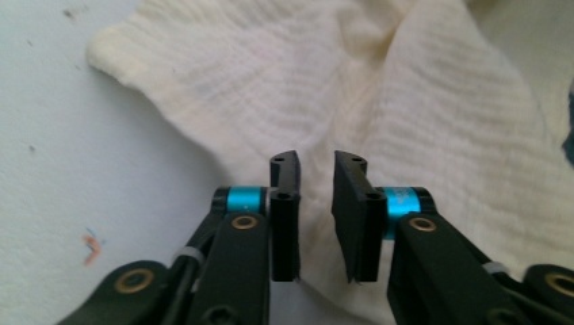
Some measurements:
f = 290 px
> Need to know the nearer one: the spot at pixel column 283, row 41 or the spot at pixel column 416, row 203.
spot at pixel column 416, row 203
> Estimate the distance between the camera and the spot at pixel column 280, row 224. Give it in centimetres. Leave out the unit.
7.5
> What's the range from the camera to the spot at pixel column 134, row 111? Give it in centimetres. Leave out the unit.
13.8
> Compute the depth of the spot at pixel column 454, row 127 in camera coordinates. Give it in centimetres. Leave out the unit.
13.4
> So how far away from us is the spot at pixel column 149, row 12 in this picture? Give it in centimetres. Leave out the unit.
16.1
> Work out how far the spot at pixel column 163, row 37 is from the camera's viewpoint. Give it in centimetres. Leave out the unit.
15.3
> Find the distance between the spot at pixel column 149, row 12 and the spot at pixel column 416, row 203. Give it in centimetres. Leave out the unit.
16.6
